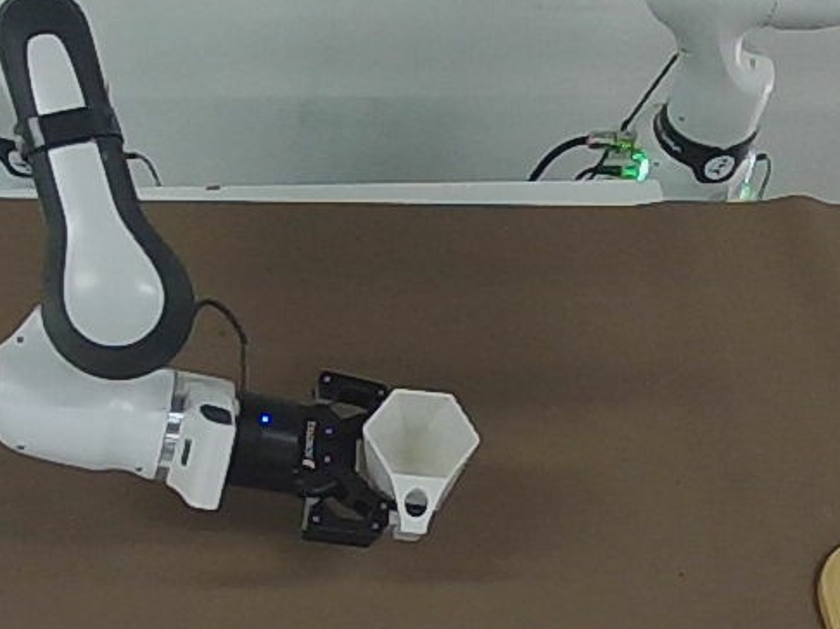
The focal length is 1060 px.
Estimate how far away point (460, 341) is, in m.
1.127
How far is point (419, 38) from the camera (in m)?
1.787
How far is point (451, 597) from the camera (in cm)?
95.4
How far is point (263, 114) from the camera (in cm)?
191.2
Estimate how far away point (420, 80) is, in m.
1.859
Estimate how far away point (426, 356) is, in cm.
111.2
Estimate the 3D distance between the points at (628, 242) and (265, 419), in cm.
59.2
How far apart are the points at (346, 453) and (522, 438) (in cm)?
27.5
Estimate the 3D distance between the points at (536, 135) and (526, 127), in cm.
2.5
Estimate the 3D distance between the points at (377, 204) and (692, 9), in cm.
39.7
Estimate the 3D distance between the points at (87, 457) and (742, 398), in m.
0.665
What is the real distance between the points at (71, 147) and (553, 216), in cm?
69.5
